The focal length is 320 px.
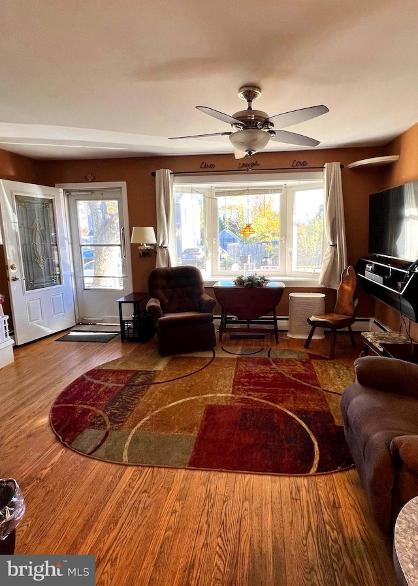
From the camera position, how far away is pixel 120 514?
5.10ft

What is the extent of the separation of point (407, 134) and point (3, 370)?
4.76 meters

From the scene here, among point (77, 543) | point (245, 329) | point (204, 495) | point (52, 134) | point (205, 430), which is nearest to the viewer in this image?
point (77, 543)

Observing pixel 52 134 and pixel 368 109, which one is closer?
pixel 368 109

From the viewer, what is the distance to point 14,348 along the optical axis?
3881 mm

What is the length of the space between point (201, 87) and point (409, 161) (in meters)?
2.29

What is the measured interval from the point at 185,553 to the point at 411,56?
9.16 feet

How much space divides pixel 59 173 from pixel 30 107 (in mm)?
2101

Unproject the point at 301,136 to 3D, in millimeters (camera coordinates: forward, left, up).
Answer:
(2404, -690, 1167)

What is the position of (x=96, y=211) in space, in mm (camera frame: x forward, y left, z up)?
(4609, 1602, 1173)

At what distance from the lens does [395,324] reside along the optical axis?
351 cm

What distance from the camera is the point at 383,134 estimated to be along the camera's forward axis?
134 inches

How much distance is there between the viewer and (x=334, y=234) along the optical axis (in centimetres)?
401

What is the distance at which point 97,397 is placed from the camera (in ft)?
8.82

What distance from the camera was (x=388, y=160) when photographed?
346 cm

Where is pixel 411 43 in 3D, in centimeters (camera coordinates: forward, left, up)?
(170, -107, 132)

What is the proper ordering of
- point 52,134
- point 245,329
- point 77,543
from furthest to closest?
1. point 245,329
2. point 52,134
3. point 77,543

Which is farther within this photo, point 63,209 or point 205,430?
point 63,209

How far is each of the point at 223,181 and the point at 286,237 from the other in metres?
1.15

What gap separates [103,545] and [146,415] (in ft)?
3.31

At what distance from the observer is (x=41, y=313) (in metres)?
4.21

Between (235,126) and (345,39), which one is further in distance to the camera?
(235,126)

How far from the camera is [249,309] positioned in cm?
388
